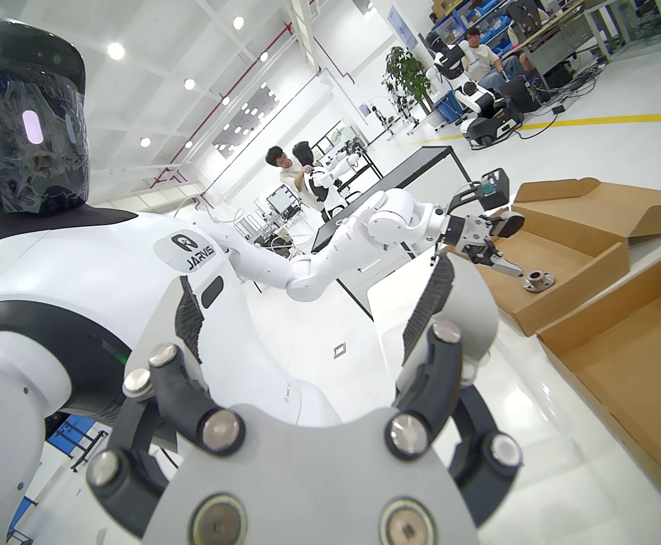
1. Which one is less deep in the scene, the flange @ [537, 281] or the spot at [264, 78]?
The flange @ [537, 281], it seems.
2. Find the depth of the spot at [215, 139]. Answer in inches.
Approximately 227.8 in.
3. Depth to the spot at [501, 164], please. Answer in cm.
257.2 cm from the camera.
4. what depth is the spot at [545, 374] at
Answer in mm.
366 mm, roughly.
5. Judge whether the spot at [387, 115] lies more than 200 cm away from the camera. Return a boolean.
true
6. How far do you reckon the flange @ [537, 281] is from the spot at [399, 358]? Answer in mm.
It comes to 335 mm.
